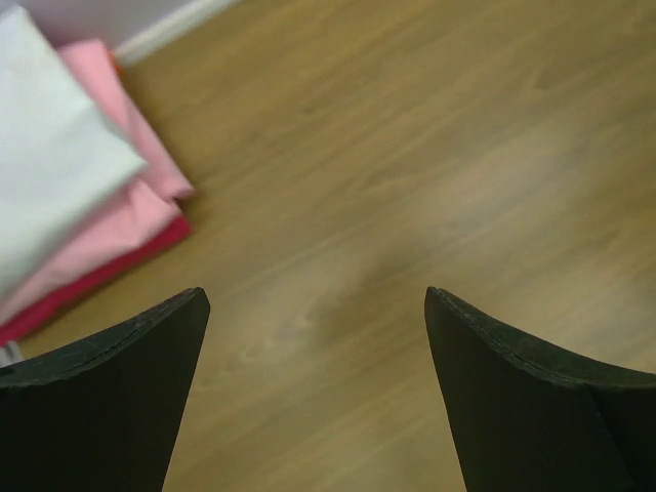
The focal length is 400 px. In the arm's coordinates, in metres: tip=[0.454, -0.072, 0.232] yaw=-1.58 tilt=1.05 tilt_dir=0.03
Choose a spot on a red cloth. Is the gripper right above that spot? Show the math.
Red cloth: at (31, 318)
Where the gripper would land: (344, 308)
Error right in the picture ≈ -0.264 m
Error up in the picture ≈ -0.006 m
Picture right, in the arm's axes = (cos(yaw), sin(yaw)) = (cos(-1.58), sin(-1.58)) = (-0.009, -1.000)
Picture up, in the arm's axes = (-sin(yaw), cos(yaw)) = (1.000, -0.009)
Move = error right × picture right + error up × picture up = -0.264 × (-0.009, -1.000) + (-0.006) × (1.000, -0.009) = (-0.004, 0.264) m
Goal = tip + move = (0.454, -0.072) + (-0.004, 0.264) = (0.450, 0.192) m
Length of the move = √((-0.004)² + 0.264²) = 0.264 m
Lined up (within 0.02 m)? 0.264 ≥ 0.02, so no
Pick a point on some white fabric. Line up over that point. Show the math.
White fabric: at (67, 158)
Where the gripper would land: (344, 308)
Error right in the picture ≈ -0.218 m
Error up in the picture ≈ 0.120 m
Picture right, in the arm's axes = (cos(yaw), sin(yaw)) = (cos(-1.58), sin(-1.58)) = (-0.009, -1.000)
Picture up, in the arm's axes = (-sin(yaw), cos(yaw)) = (1.000, -0.009)
Move = error right × picture right + error up × picture up = -0.218 × (-0.009, -1.000) + 0.120 × (1.000, -0.009) = (0.122, 0.217) m
Goal = tip + move = (0.454, -0.072) + (0.122, 0.217) = (0.576, 0.145) m
Length of the move = √(0.122² + 0.217²) = 0.249 m
Lined up before the move (within 0.02 m)? 0.249 ≥ 0.02, so no
